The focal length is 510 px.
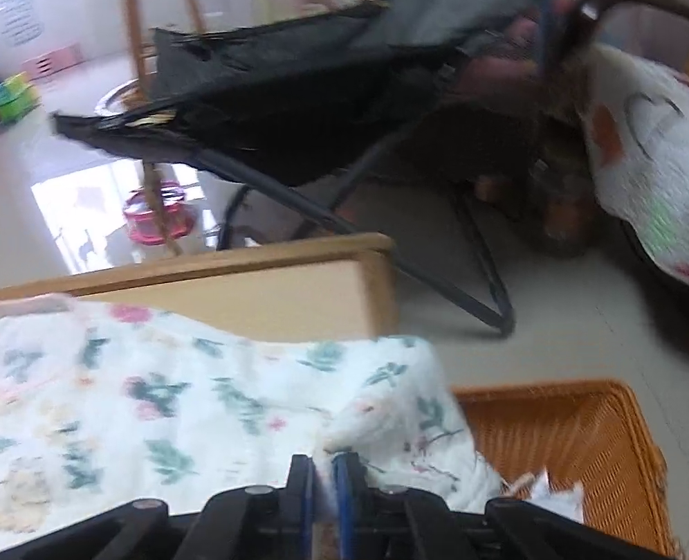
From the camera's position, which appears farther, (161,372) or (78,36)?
(78,36)

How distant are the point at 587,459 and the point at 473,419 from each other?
17.4cm

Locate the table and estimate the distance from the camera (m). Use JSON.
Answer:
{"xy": [263, 289], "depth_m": 0.295}

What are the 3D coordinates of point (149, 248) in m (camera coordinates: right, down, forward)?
(-0.467, -0.085, 1.176)

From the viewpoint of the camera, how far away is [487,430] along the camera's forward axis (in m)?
0.591

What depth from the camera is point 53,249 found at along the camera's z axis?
126.4 centimetres

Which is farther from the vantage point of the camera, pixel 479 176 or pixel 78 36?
pixel 78 36

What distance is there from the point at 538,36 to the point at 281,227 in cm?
74.5

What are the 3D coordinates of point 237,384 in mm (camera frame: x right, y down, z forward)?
(-50, 48, 232)

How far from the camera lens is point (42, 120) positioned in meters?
2.298

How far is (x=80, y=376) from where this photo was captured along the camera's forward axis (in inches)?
9.71

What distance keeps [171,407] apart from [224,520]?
163 millimetres

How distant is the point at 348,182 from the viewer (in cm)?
68.5

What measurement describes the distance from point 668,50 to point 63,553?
159.8 cm

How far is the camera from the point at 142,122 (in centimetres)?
60.3

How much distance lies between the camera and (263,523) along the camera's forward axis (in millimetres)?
85

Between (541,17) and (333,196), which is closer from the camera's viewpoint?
(333,196)

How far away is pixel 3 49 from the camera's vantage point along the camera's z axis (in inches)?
126.03

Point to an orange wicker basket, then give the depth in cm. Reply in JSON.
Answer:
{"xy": [575, 441], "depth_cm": 59.2}

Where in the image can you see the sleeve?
(389, 413)
